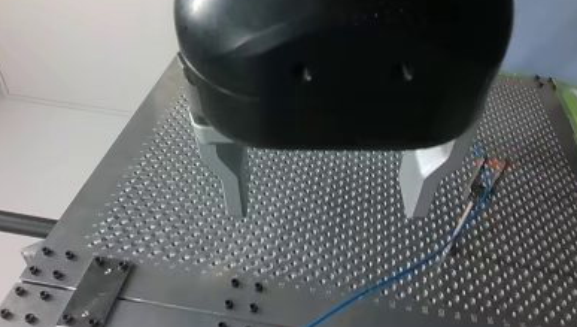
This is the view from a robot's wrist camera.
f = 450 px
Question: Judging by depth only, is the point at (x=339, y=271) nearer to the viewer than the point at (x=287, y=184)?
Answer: Yes.

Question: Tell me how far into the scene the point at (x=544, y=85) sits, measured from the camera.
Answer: 99.6 centimeters.

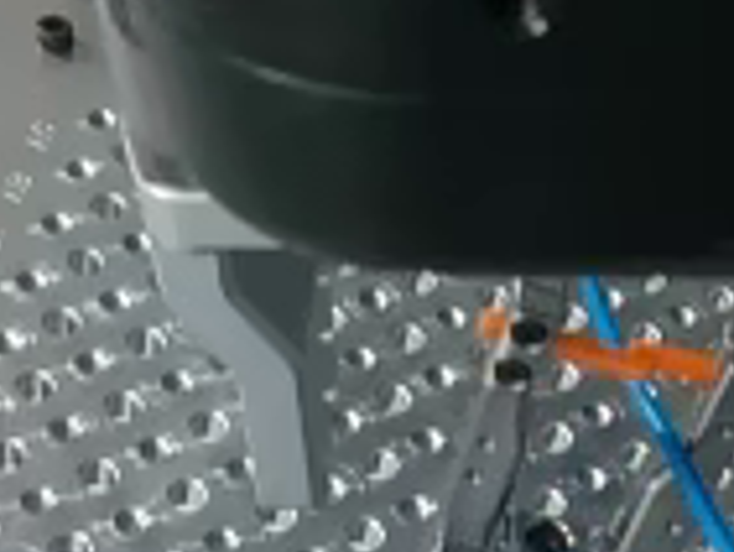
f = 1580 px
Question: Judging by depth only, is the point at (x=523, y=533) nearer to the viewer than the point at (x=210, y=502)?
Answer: Yes.

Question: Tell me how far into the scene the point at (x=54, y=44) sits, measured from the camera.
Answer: 44.1 centimeters.

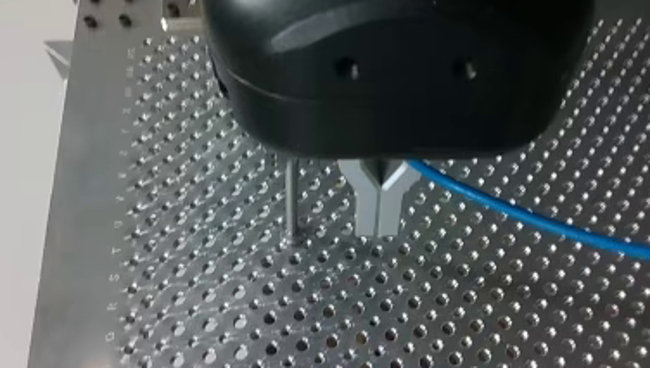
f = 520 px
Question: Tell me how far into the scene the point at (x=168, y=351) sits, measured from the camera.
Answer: 34.1 centimeters.

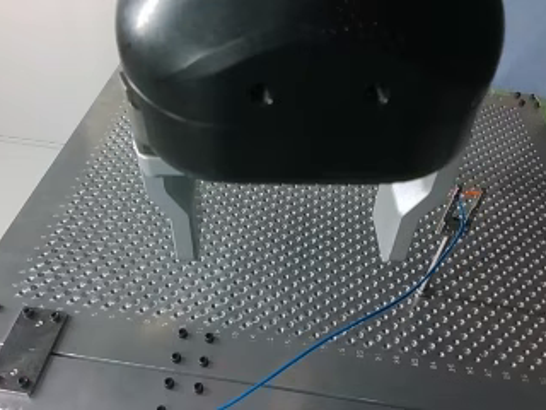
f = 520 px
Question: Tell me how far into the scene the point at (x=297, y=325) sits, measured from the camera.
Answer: 59.2 centimeters.

